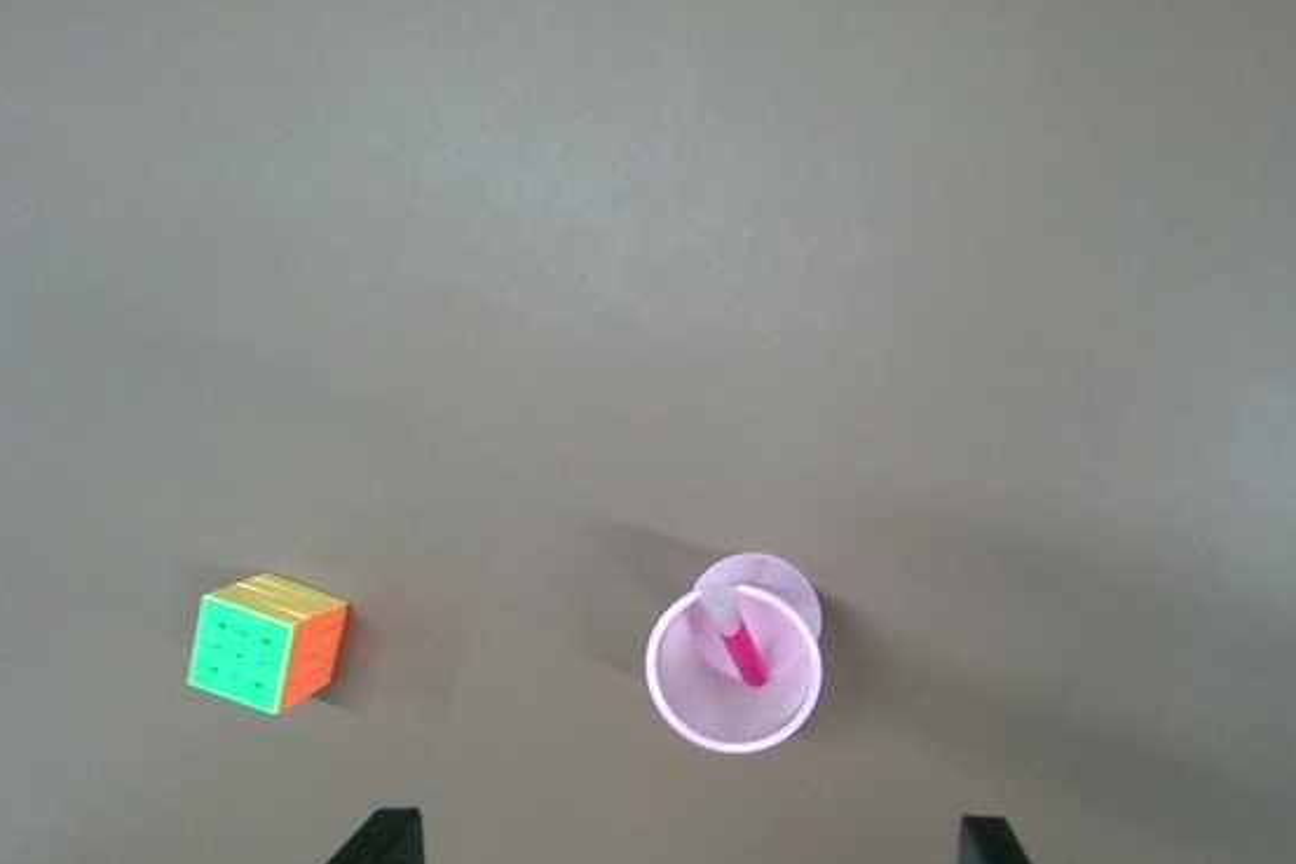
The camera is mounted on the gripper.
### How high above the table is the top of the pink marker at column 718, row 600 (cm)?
10.9 centimeters.

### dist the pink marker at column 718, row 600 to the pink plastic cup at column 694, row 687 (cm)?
9.2 centimeters.

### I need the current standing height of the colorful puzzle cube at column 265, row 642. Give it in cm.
5.8 centimeters.

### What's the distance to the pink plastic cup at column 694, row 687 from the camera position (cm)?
51.9 centimeters.

